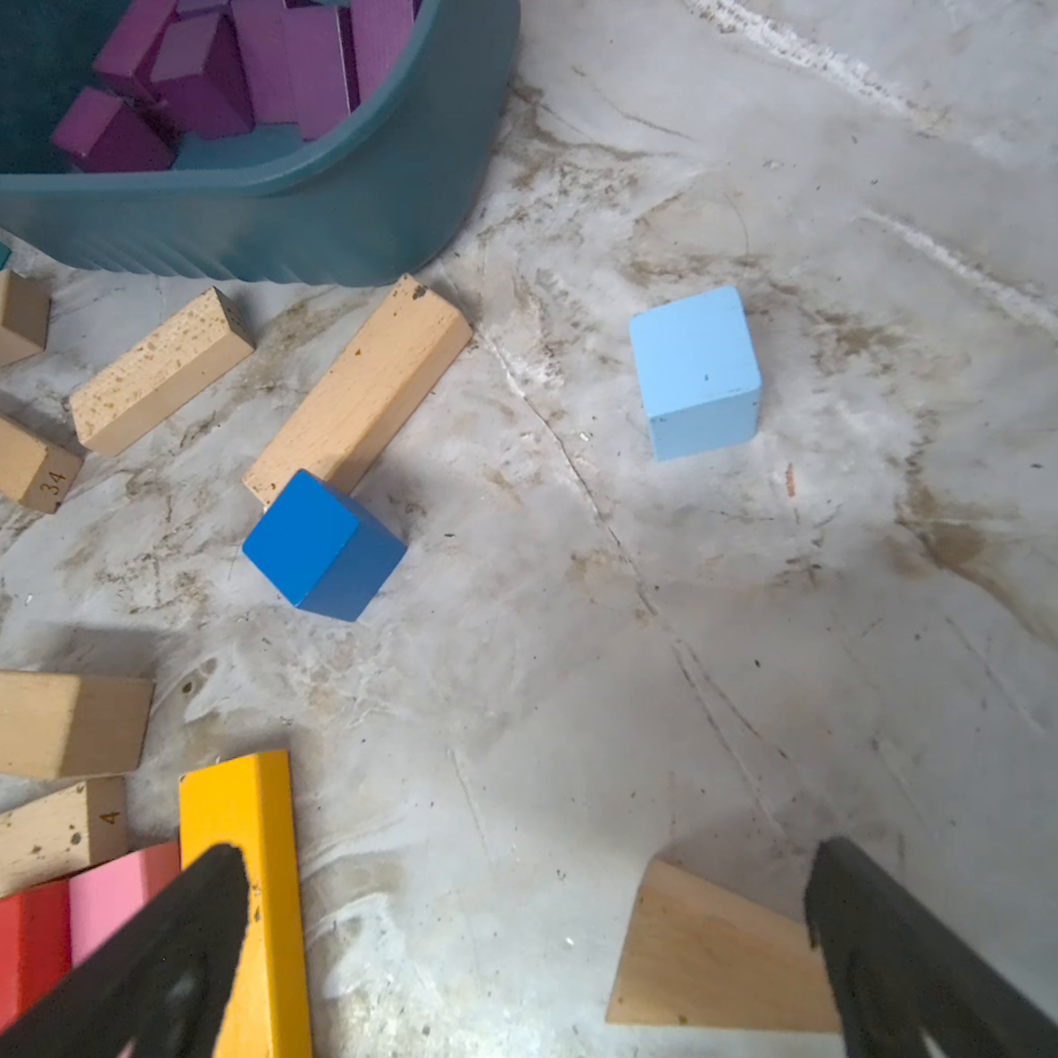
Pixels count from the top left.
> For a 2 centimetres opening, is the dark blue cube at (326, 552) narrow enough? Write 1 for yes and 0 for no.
0
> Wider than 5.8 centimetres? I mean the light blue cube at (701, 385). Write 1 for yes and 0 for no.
0
